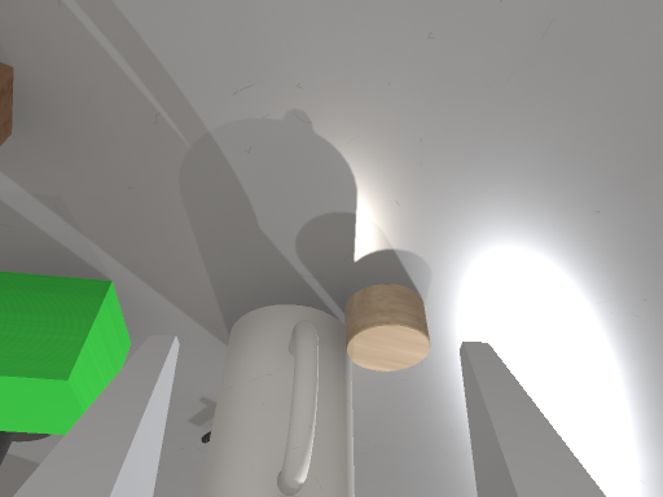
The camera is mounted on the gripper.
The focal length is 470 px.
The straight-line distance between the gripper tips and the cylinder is 10.1 centimetres.
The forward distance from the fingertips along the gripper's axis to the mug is 2.5 centimetres.
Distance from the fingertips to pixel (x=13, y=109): 14.7 centimetres.
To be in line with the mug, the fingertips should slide 2.6 centimetres left.
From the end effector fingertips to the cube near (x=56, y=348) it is 14.8 centimetres.
